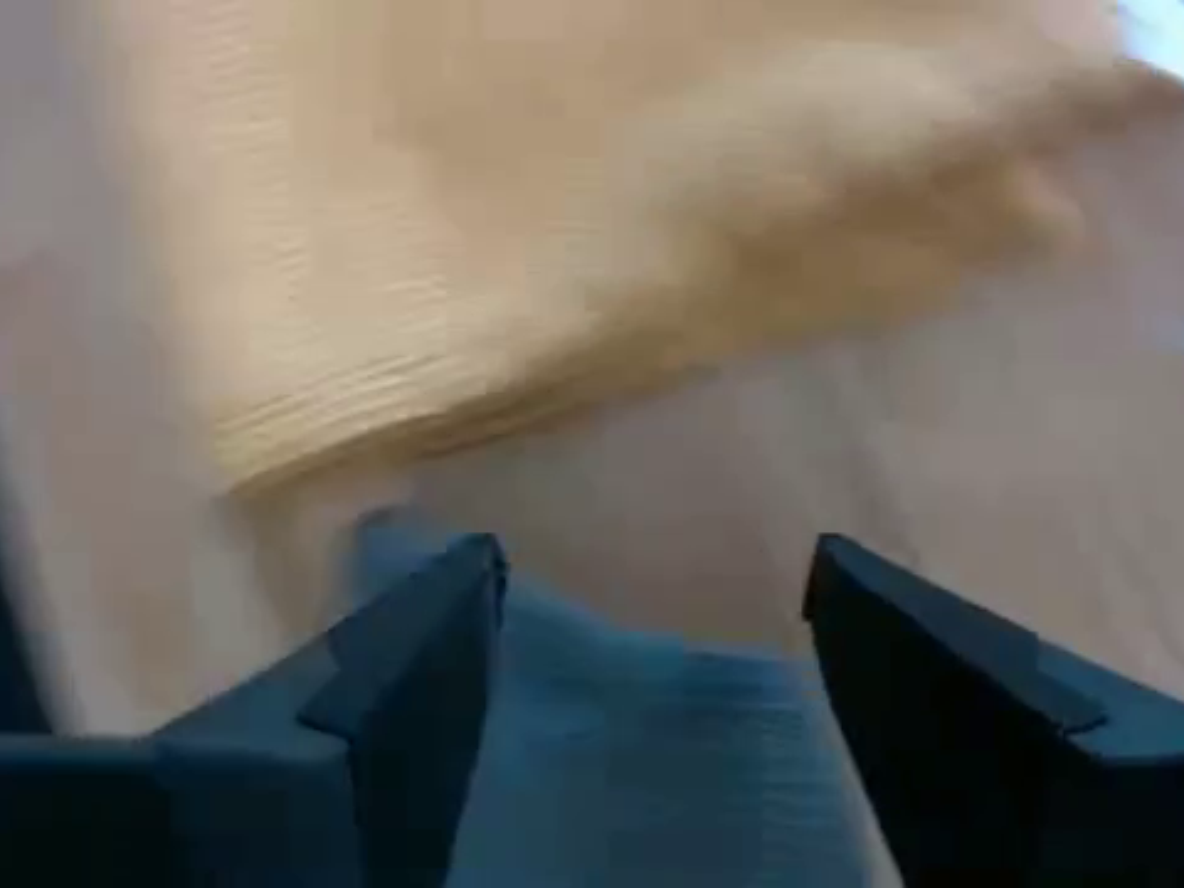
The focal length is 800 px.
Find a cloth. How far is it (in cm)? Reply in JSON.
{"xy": [501, 205], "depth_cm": 16.3}
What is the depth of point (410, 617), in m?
0.08
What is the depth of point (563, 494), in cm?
16.0
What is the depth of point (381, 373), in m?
0.17
